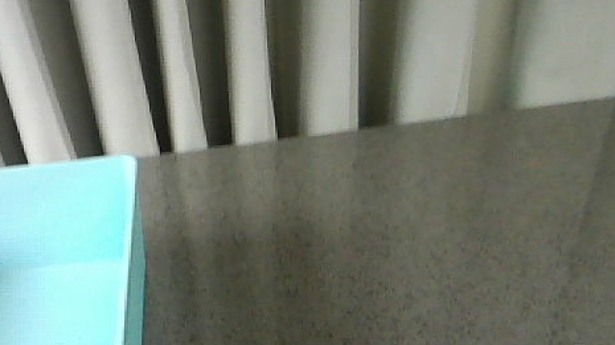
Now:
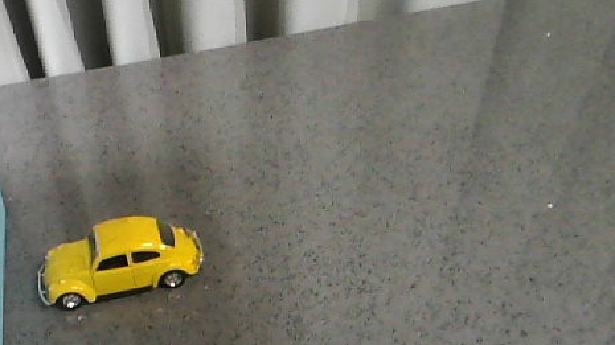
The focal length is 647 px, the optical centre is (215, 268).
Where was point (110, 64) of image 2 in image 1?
[231, 143]
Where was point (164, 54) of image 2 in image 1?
[281, 137]
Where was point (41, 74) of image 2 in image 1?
[169, 150]
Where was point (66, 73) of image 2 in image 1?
[192, 149]
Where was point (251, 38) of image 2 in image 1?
[363, 126]
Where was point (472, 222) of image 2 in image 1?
[582, 301]
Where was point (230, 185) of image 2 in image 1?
[342, 253]
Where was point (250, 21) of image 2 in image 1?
[362, 111]
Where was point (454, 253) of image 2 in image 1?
[563, 328]
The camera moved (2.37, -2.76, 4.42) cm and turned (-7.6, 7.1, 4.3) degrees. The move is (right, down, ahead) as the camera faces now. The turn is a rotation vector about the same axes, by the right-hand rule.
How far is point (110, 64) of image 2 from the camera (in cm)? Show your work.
Same point in image 1: (231, 143)
Lens distortion: small
Corrected for the turn = (231, 143) rotated by (7.6, -7.1, -4.3) degrees = (137, 52)
Shift in x = 137 - 110 = 27 px
Pixels from centre = 137 - 215 = -78 px
Depth = (focal length * move right - pixels from centre * move ahead) / shift = (647 * 2.37 - (-78) * 4.42) / 27 = (1533.39 - (-344.76)) / 27 = 1878.15 / 27 = 69.6 cm
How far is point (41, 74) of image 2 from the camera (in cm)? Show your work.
Same point in image 1: (169, 150)
Lens distortion: small
Corrected for the turn = (169, 150) rotated by (7.6, -7.1, -4.3) degrees = (72, 63)
Shift in x = 72 - 41 = 31 px
Pixels from centre = 72 - 215 = -143 px
Depth = (focal length * move right - pixels from centre * move ahead) / shift = (647 * 2.37 - (-143) * 4.42) / 31 = (1533.39 - (-632.06)) / 31 = 2165.45 / 31 = 69.9 cm
